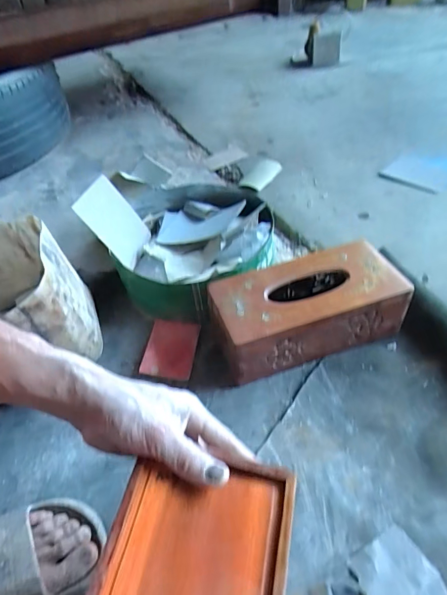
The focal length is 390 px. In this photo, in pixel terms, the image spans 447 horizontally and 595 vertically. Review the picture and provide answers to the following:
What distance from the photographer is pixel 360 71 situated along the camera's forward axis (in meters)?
1.347

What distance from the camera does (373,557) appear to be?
15.62 inches

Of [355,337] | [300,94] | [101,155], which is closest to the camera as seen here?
[355,337]

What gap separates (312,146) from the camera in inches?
37.74

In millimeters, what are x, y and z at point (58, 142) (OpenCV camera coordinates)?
(-445, -418, 1061)

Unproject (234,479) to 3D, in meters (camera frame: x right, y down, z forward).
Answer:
(0.009, 0.142, 0.306)

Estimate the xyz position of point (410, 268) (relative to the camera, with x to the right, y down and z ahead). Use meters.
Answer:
(0.328, -0.051, 0.688)

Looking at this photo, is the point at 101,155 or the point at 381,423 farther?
the point at 101,155

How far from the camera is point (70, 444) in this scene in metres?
0.516

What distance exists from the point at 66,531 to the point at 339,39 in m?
1.571

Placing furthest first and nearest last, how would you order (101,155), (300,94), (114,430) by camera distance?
1. (300,94)
2. (101,155)
3. (114,430)

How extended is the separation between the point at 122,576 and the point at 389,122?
110.7 cm

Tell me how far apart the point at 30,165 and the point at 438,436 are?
1.081 metres

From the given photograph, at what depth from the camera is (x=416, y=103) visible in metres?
1.110

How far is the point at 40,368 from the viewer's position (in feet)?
0.987

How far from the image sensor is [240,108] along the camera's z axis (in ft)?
3.933

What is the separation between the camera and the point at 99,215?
63.4cm

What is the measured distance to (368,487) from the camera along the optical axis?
1.464 feet

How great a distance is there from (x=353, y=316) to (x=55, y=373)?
1.246 feet

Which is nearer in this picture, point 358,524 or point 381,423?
point 358,524

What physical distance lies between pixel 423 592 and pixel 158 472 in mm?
281

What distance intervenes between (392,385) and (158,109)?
42.92 inches

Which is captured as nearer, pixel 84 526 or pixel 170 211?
pixel 84 526
